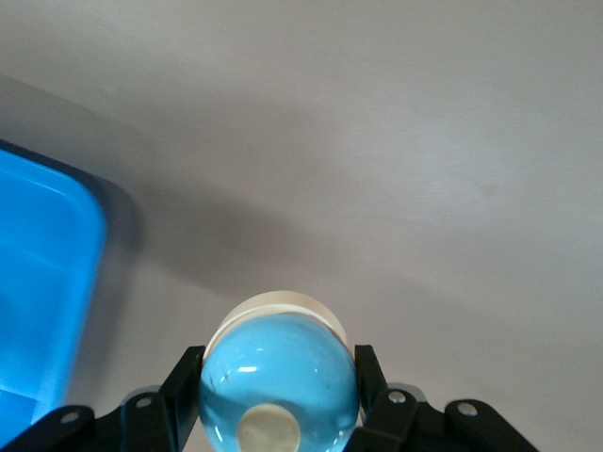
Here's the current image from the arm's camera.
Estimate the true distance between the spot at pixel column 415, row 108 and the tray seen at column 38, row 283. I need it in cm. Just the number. 32
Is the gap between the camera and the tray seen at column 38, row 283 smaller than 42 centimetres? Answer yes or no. yes
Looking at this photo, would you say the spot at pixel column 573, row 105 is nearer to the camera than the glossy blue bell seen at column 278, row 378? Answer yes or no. no
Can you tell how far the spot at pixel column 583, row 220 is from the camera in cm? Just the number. 27
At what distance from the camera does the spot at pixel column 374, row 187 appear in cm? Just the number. 27
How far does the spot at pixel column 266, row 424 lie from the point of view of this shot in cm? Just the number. 11
